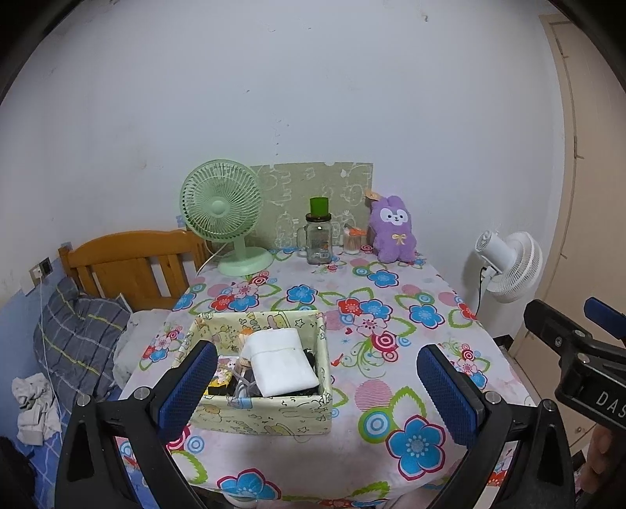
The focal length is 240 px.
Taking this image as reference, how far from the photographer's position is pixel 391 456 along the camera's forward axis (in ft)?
0.731

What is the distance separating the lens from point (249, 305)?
1.728 feet

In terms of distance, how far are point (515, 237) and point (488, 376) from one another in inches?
26.39

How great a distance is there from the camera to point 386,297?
1.743 feet

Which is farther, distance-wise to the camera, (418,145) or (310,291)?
(418,145)

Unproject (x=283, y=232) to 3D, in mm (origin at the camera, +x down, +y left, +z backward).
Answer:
(-136, 106, -790)

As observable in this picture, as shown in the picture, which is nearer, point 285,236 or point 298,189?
point 298,189

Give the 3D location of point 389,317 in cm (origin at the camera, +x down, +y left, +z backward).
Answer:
(9.0, -15.0, -47.1)

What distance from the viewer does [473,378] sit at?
0.307 m

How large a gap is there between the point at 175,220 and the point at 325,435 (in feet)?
2.628

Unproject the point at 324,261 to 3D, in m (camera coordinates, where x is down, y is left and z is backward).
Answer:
(-0.034, -0.025, -0.688)

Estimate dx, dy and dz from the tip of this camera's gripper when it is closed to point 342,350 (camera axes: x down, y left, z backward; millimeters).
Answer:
(97, -47, -267)

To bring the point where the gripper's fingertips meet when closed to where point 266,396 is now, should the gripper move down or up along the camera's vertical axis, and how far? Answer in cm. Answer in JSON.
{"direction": "down", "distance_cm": 10.2}

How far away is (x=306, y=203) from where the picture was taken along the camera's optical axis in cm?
74.8

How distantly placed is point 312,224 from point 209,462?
584mm

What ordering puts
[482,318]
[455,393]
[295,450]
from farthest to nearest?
[482,318], [295,450], [455,393]

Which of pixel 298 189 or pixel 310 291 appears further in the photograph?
pixel 298 189

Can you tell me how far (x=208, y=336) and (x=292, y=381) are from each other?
0.166 m

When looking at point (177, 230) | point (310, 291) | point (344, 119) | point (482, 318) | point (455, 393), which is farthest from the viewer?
point (482, 318)

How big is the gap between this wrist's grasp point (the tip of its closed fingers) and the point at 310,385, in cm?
16.6

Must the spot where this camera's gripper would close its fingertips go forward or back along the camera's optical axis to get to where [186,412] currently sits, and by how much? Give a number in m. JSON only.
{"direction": "back", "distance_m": 0.057}

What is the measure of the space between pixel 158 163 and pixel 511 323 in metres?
1.923

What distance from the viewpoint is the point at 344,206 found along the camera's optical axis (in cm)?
75.7

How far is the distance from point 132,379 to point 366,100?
3.021 feet

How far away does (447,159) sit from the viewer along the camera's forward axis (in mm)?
677

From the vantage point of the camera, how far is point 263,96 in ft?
1.875

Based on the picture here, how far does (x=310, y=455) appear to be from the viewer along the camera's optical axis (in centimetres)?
23.5
